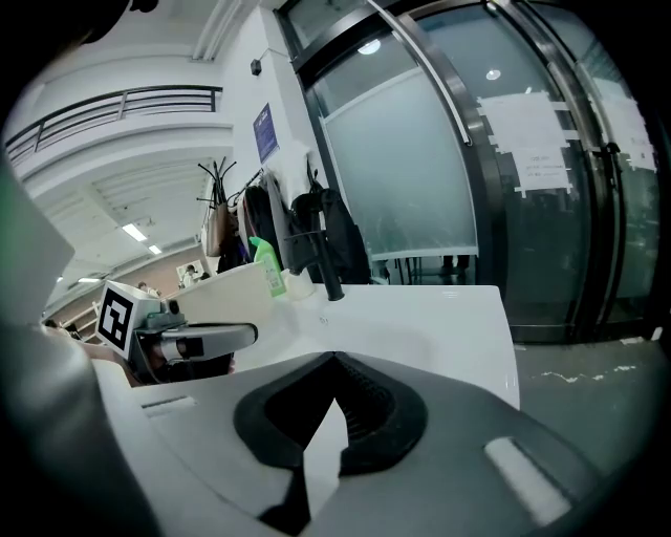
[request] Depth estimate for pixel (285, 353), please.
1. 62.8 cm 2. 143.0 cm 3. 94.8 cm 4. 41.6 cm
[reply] 4. 41.6 cm
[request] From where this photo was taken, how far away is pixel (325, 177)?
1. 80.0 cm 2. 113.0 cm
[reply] 2. 113.0 cm
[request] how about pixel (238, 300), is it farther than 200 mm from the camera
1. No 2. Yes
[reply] 2. Yes
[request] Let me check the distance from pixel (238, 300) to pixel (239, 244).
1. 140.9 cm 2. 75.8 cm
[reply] 2. 75.8 cm
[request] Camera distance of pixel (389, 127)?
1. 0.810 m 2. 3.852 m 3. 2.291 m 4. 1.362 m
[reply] 1. 0.810 m
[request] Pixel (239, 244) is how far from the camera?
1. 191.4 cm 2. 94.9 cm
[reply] 2. 94.9 cm
